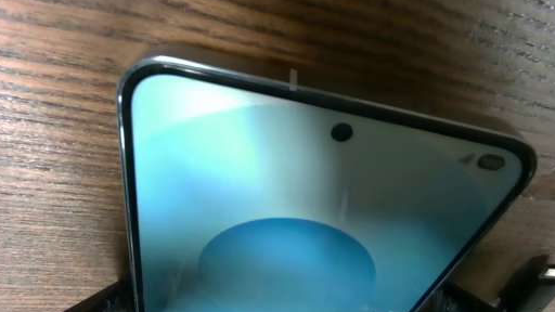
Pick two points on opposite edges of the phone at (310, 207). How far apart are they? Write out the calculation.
Physical size ≈ 8.3 cm
Edges: (128, 207), (506, 207)
Apparent size = 506 - 128 = 378 px
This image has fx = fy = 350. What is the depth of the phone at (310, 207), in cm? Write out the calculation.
Depth = focal length × physical size / apparent size = 350 × 8.3 / 378 = 7.7 cm
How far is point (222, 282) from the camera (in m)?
0.088
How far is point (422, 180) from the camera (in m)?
0.072
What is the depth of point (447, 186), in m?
0.074
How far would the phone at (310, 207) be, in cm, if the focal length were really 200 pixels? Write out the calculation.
Depth = focal length × physical size / apparent size = 200 × 8.3 / 378 = 4.4 cm
